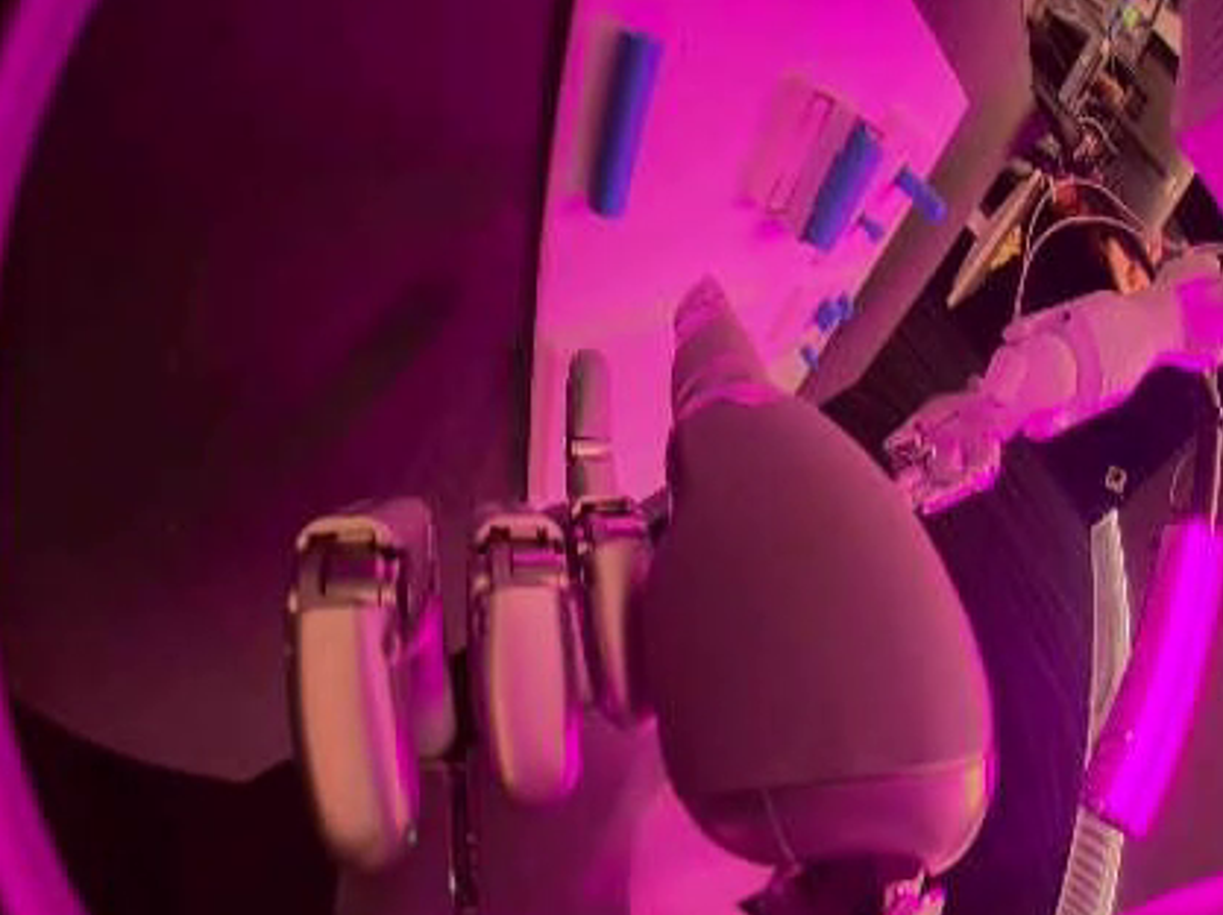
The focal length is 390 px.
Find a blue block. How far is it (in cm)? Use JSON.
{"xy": [854, 165], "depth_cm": 16.7}
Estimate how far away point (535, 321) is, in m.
0.153
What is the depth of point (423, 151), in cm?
8.6
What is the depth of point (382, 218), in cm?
9.0
